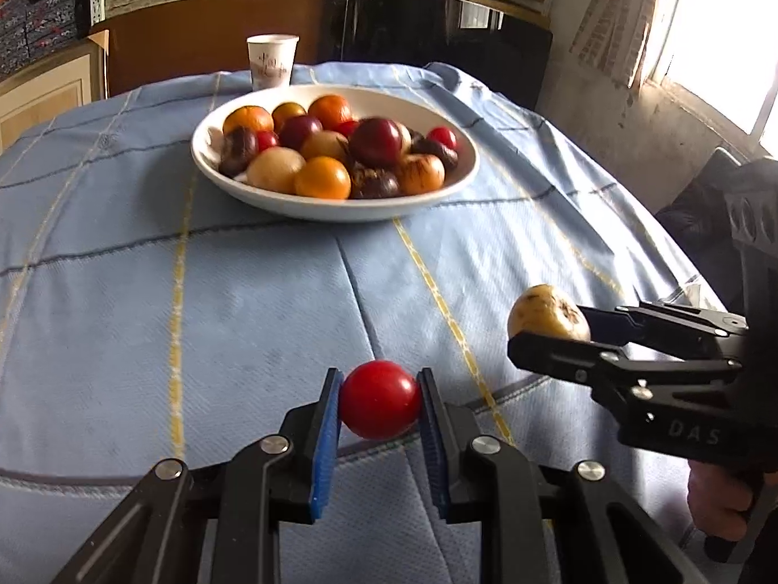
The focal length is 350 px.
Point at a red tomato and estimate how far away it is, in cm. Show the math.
Location: (378, 397)
Opposite edges: (349, 375), (409, 427)
Span in the image = √((409 - 349)² + (427 - 375)²) = 79 px
True span ≈ 2.7 cm
Distance from the camera = focal length · true span / span in the image = 350 · 2.7 / 79 = 12.0 cm
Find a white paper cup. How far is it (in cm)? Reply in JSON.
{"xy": [271, 53], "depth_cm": 37.0}
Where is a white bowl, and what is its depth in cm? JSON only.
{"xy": [366, 102], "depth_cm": 37.1}
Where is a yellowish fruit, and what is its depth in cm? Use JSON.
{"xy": [546, 310], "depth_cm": 15.1}
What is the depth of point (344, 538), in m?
0.123
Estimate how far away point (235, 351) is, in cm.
17.3
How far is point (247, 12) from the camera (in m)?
0.857
